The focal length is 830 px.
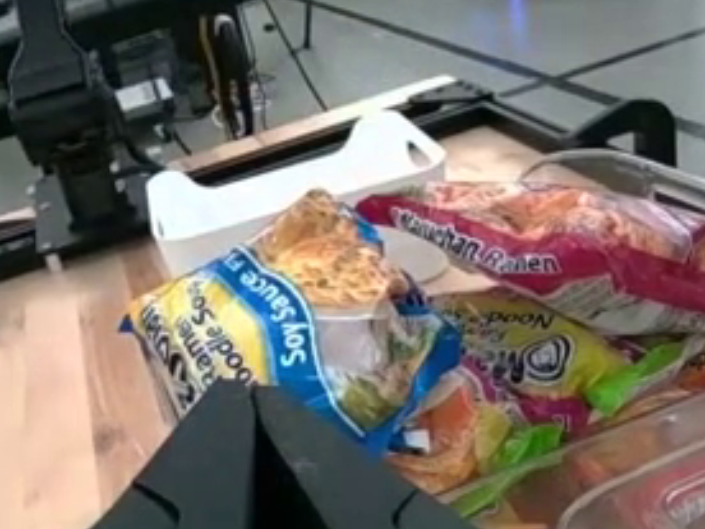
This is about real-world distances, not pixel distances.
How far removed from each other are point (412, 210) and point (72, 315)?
1.186 feet

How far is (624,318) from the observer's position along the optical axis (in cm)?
32.3

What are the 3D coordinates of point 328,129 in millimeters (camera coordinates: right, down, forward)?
(-27, -134, 841)

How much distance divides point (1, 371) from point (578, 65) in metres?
3.38

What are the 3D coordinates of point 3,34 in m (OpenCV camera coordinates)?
(-0.531, -0.355, 1.199)

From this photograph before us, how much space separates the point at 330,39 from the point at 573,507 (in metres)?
4.63

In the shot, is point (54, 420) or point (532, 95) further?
point (532, 95)

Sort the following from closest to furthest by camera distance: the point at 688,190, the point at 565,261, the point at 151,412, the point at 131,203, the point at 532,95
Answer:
the point at 565,261 → the point at 151,412 → the point at 688,190 → the point at 131,203 → the point at 532,95

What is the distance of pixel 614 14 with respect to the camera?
161.81 inches

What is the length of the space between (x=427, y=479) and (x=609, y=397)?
74 mm

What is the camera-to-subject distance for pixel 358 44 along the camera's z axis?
452.8 cm

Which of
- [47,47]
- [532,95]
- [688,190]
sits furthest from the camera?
[532,95]

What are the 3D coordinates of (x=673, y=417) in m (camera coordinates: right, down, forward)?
(0.115, 0.057, 0.336)

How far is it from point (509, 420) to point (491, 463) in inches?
0.68

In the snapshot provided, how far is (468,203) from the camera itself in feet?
1.15

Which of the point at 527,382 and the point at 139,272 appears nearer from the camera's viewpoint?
the point at 527,382

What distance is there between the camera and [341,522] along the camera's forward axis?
0.07m

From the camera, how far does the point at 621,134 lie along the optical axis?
0.69 m

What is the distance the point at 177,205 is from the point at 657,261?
1.305 ft

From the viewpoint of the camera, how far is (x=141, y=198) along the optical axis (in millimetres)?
738

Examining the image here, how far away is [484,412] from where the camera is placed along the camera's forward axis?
31.2cm

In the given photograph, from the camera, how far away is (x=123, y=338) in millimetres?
581
